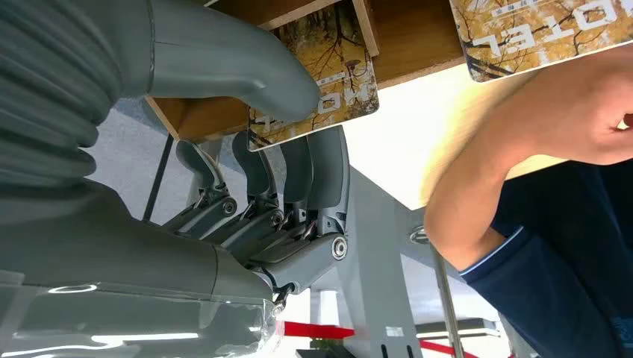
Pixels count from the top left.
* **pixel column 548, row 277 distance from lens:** 369 millimeters
